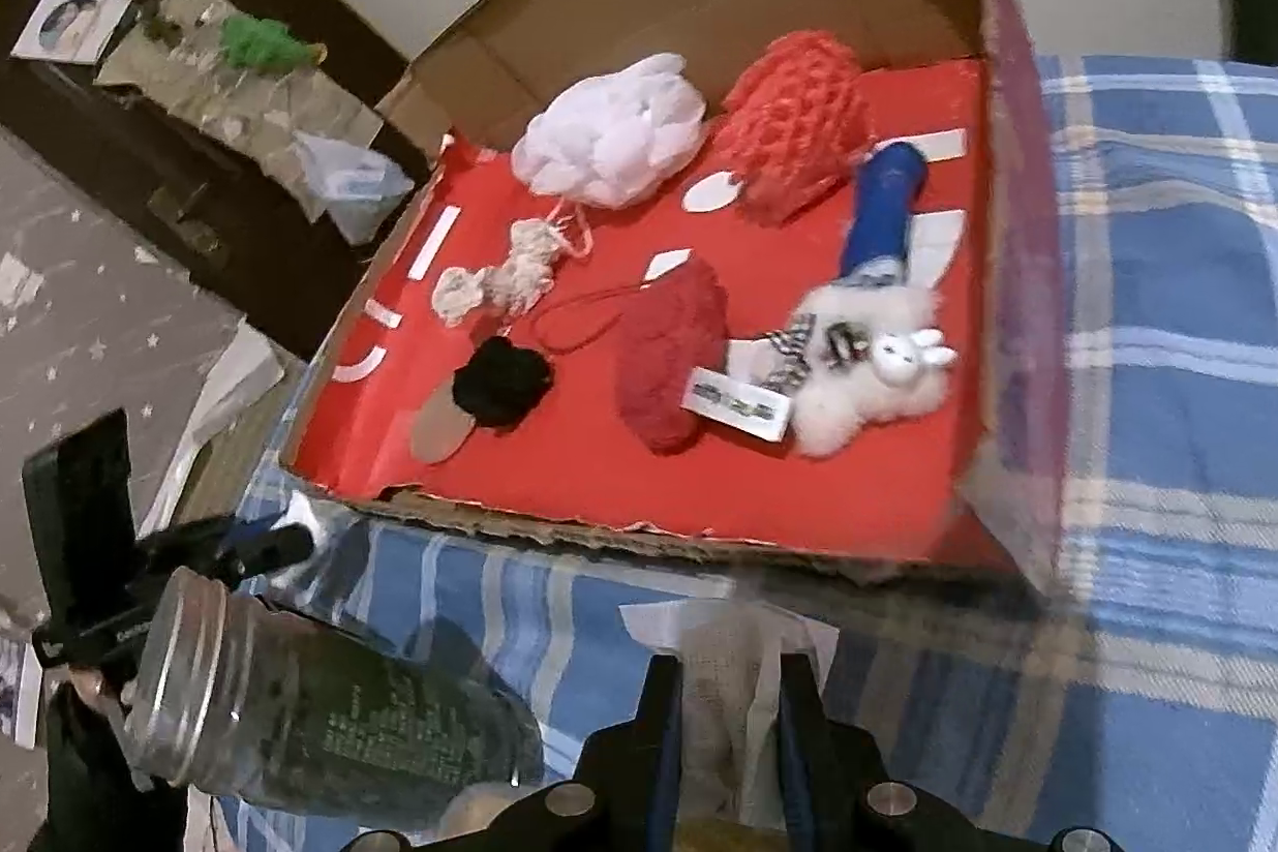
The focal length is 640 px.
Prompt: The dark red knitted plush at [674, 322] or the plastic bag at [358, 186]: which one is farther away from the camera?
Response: plastic bag

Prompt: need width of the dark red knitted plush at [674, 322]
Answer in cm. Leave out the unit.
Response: 3.6

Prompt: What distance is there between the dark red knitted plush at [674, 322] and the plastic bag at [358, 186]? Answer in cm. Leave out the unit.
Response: 135.4

